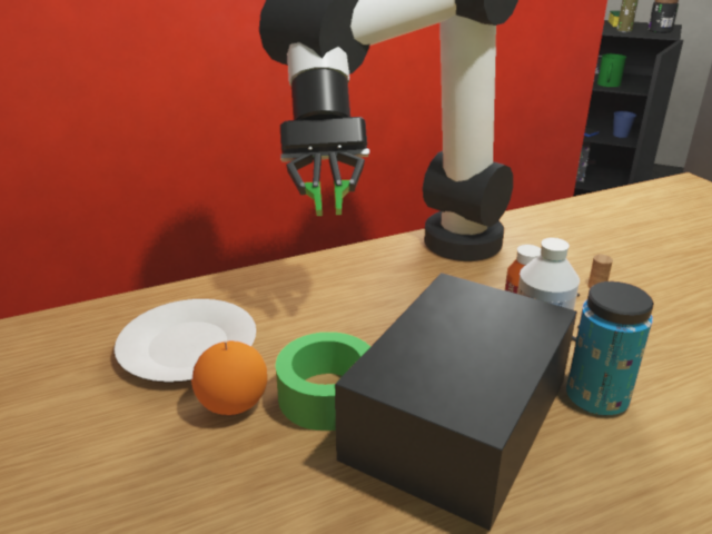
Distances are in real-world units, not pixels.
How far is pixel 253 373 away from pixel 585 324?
346 millimetres

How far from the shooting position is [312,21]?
2.434ft

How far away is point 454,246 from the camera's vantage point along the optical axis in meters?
0.974

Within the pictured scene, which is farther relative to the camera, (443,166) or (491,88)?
(443,166)

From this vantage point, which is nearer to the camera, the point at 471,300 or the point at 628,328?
the point at 628,328

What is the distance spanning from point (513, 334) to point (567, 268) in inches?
5.19

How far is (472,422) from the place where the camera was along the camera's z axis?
54.6 cm

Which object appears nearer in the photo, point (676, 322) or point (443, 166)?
point (676, 322)

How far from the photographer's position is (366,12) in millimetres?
770

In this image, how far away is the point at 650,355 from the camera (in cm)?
78.4

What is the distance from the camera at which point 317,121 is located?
0.751 m

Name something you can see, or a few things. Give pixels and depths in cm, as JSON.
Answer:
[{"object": "cylinder", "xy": [600, 269], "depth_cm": 89.3}, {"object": "box", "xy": [454, 395], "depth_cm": 57.5}, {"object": "plate", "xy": [179, 337], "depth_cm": 81.3}]

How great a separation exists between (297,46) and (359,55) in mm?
82

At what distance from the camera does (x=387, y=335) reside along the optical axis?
65.4cm

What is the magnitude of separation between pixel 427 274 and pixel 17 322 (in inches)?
22.26

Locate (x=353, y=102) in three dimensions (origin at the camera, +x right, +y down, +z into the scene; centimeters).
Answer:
(-0.5, -32.5, 127.9)

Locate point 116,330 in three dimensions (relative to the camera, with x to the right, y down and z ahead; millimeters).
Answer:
(-309, 83, 833)

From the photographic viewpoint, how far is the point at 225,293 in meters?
0.911
